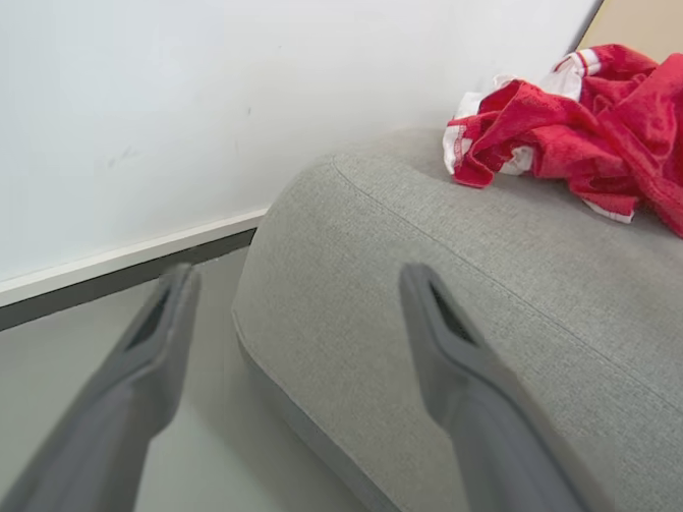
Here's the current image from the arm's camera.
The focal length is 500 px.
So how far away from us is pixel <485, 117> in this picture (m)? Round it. ~0.43 m
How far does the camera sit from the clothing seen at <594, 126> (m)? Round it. ~0.44 m
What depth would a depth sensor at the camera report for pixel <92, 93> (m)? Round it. ~0.48 m
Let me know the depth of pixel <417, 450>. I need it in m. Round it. ~0.42 m
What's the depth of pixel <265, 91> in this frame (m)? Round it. ~0.67 m
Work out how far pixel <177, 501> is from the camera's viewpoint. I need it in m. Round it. ~0.49 m
